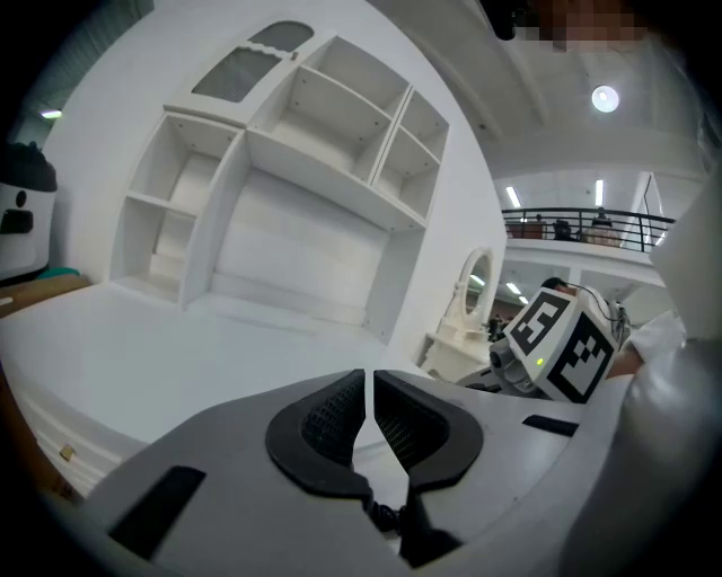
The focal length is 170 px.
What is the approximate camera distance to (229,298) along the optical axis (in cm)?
52.3

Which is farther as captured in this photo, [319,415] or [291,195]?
[291,195]

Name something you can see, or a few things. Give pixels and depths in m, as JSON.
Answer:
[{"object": "white shelf hutch", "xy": [304, 182], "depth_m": 0.560}]

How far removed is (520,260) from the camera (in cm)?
282.6

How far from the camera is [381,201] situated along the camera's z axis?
552mm

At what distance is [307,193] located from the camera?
62.5 cm

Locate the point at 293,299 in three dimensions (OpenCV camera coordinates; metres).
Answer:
(-0.289, 0.045, 0.668)

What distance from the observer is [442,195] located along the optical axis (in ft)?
3.23

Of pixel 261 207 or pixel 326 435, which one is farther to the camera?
pixel 261 207

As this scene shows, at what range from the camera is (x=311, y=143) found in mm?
571

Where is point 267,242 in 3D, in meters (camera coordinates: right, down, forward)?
(-0.371, -0.175, 0.593)

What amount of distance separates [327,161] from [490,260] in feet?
5.24

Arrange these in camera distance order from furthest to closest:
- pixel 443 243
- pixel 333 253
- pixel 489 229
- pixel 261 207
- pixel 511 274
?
pixel 511 274, pixel 489 229, pixel 443 243, pixel 333 253, pixel 261 207

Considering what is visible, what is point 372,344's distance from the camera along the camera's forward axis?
25.18 inches

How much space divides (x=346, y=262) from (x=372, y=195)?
0.33 meters

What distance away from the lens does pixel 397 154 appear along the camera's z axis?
65.5 cm

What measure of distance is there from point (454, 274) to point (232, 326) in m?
1.33

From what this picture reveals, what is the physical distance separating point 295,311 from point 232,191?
50.0 cm
